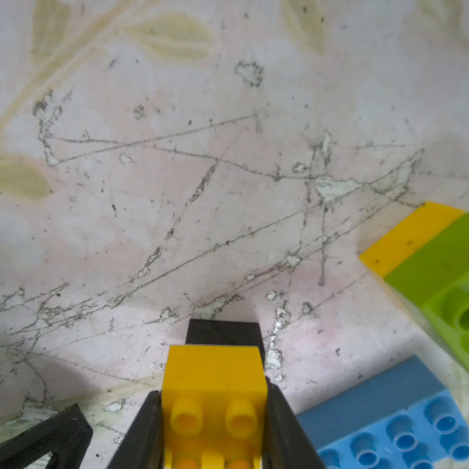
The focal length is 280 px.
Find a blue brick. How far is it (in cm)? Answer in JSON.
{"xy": [391, 426], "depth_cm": 11.3}
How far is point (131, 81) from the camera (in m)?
0.099
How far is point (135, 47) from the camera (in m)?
0.096
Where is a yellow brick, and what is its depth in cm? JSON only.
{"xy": [214, 381], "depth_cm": 8.5}
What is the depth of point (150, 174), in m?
0.108
